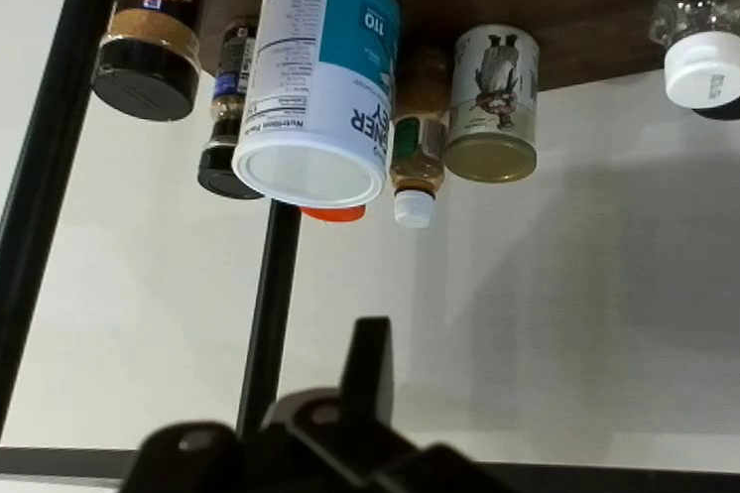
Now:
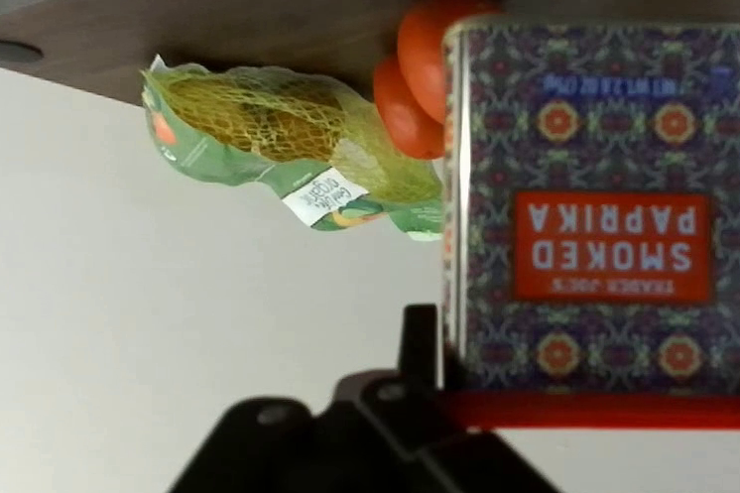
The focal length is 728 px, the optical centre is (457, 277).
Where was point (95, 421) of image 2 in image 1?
out of view
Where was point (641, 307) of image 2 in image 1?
moved
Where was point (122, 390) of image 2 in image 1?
out of view
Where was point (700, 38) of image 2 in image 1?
moved
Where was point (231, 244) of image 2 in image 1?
out of view
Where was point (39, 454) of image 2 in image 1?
out of view
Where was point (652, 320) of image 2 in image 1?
moved
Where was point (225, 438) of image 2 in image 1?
on the gripper
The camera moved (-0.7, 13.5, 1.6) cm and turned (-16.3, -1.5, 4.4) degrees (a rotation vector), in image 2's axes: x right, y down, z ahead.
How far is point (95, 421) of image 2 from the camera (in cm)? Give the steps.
Same point in image 1: out of view, so can't triangulate
Estimated depth ≈ 93.7 cm
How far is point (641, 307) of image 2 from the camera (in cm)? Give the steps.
Same point in image 1: it moved, so can't triangulate
Estimated depth ≈ 13.6 cm
